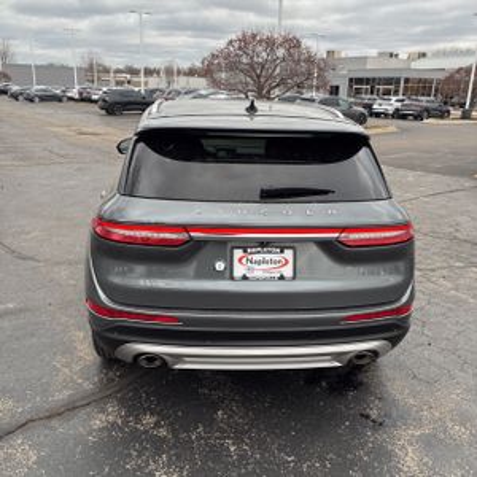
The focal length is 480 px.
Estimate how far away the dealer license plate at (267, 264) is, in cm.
235.0
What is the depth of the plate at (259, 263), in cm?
235.0
